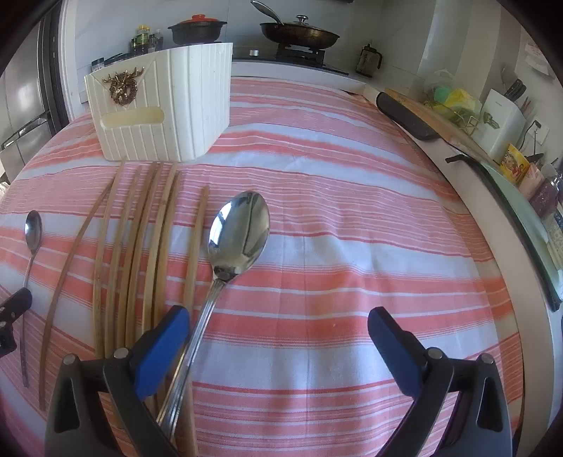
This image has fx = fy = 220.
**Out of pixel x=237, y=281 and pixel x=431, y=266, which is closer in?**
Pixel x=237, y=281

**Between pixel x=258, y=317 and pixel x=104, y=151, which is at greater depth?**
Pixel x=104, y=151

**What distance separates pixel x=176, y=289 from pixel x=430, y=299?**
19 cm

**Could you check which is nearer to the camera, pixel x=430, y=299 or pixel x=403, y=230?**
Pixel x=430, y=299

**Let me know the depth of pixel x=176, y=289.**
12 cm

